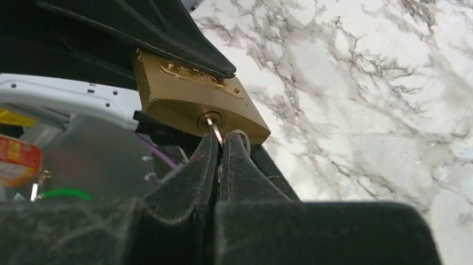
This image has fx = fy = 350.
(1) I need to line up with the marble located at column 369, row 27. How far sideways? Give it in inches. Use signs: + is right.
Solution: 8.1
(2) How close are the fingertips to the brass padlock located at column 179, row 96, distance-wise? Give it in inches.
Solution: 1.1
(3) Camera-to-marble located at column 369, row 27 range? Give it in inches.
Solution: 20.5
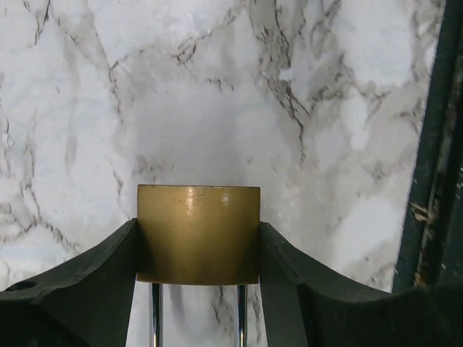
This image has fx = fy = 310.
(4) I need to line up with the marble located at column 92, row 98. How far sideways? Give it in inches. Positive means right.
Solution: -2.2
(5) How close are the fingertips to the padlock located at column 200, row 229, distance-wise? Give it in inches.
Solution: 0.6
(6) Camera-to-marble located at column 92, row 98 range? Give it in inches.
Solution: 6.1
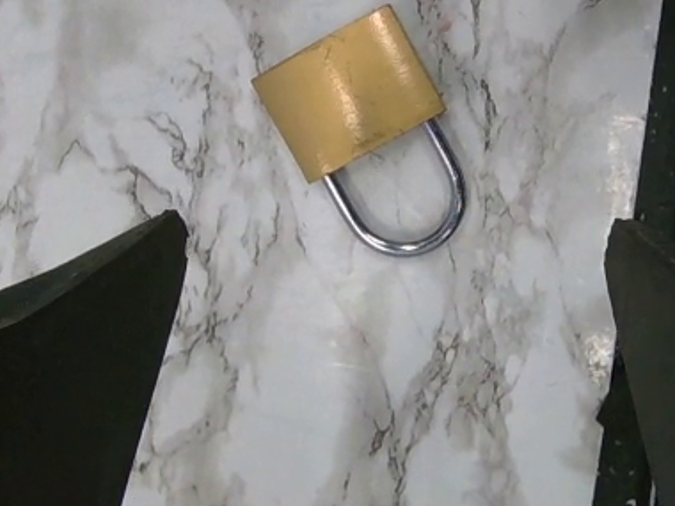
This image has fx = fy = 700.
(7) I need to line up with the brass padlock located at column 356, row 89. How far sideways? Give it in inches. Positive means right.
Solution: -0.9
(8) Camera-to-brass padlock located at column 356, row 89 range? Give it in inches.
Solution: 11.2
